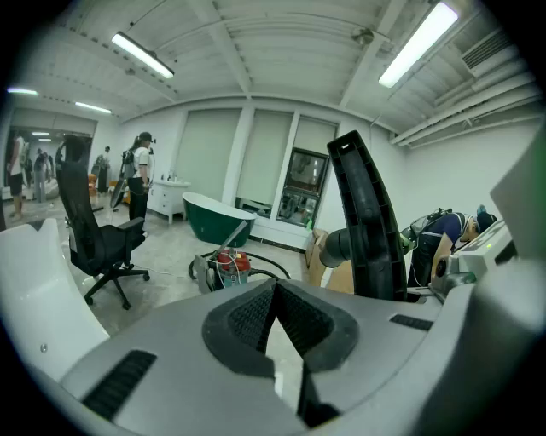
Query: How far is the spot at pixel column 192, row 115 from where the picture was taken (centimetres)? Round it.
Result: 229 centimetres
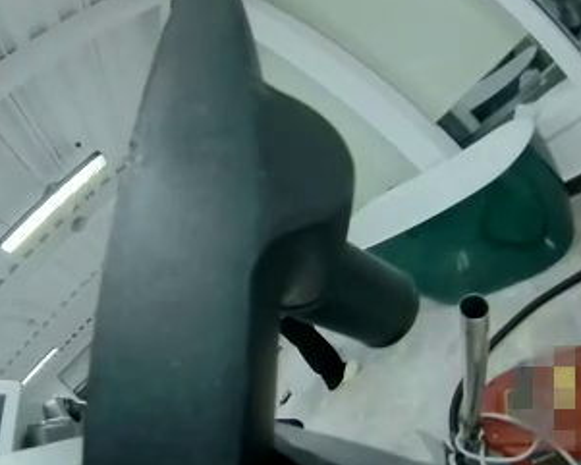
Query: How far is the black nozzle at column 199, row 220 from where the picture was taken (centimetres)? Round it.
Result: 6 centimetres
